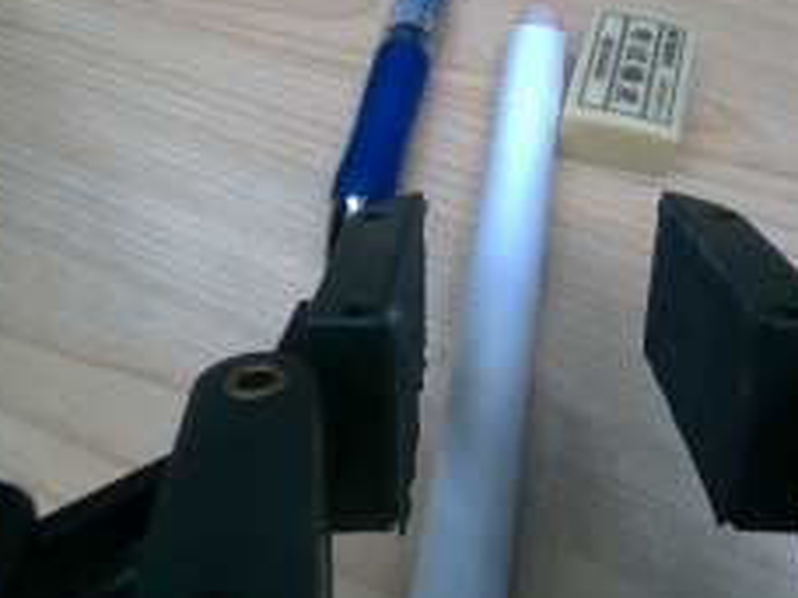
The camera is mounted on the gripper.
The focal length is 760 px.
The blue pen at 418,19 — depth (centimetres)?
About 15.9 cm from the camera.
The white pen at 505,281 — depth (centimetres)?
About 12.7 cm from the camera.
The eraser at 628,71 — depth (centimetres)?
About 14.9 cm from the camera.
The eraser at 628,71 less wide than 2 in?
yes
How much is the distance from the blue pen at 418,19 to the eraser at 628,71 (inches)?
Straight line: 1.8 in.
